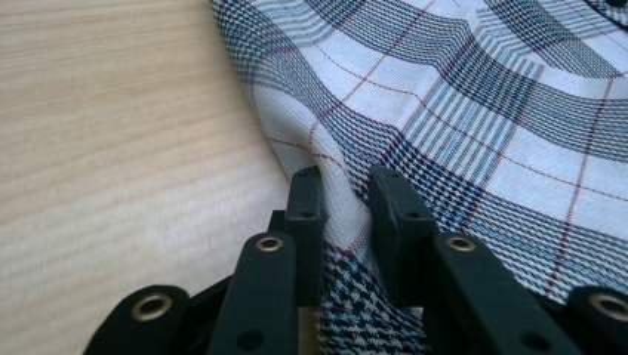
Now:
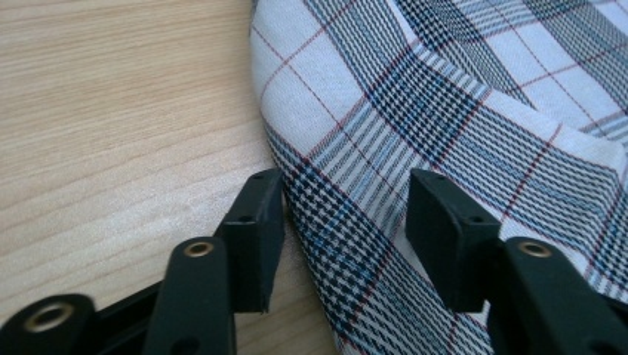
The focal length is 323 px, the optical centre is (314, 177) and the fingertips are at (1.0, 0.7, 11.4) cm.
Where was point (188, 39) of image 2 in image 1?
[166, 44]
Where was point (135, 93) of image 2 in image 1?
[111, 91]
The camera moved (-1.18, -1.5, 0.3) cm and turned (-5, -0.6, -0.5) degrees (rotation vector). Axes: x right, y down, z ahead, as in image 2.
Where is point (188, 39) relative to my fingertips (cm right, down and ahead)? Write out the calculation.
Same point in image 1: (166, 44)
Lens distortion: small
With the camera's turn undone = (166, 44) rotated by (5, 0.6, 0.5) degrees = (165, 9)
Shift in y = 9 - 39 = -30 px
Pixels from centre = 9 - 177 = -168 px
Depth = (focal length · move down - pixels from centre · move ahead) / shift = (323 · (-1.5) - (-168) · 0.3) / (-30) = (-484.5 - (-50.4)) / (-30) = -434.1 / (-30) = 14.5 cm
Right of the camera = (x - centre x) · depth / focal length = (188 - 314) · 14.5 / 323 = -5.7 cm
Down from the camera = (y - centre y) · depth / focal length = (39 - 177) · 14.5 / 323 = -6.2 cm
From the fingertips = (right, down, depth) - fingertips = (-5.7, -6.2, 14.5) - (1.0, 0.7, 11.4) = (-6.7, -6.9, 3.1) cm
Would the fingertips close on that exact spot? no
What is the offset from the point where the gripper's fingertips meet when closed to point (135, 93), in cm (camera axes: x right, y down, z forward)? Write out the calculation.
Same point in image 1: (111, 91)
Lens distortion: small
With the camera's turn undone = (111, 91) rotated by (5, 0.6, 0.5) degrees = (111, 59)
Shift in y = 59 - 93 = -34 px
Pixels from centre = 59 - 177 = -118 px
Depth = (focal length · move down - pixels from centre · move ahead) / shift = (323 · (-1.5) - (-118) · 0.3) / (-34) = (-484.5 - (-35.4)) / (-34) = -449.1 / (-34) = 13.2 cm
Right of the camera = (x - centre x) · depth / focal length = (135 - 314) · 13.2 / 323 = -7.3 cm
Down from the camera = (y - centre y) · depth / focal length = (93 - 177) · 13.2 / 323 = -3.4 cm
From the fingertips = (right, down, depth) - fingertips = (-7.3, -3.4, 13.2) - (1.0, 0.7, 11.4) = (-8.3, -4.1, 1.8) cm
Would the fingertips close on that exact spot? no
